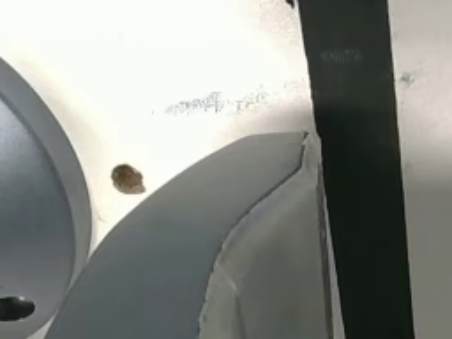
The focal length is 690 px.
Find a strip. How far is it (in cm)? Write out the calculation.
Pixel: (352, 115)
Opposite edges: (312, 106), (395, 98)
Size in pixels = sqrt((395 - 312)**2 + (106 - 98)**2) = 83 px
Real size ~ 2.0 cm
Depth = focal length * real size / size in pixels = 690 * 2.0 / 83 = 16.6 cm
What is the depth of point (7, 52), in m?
0.17
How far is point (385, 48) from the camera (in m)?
0.16
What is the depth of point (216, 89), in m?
0.17
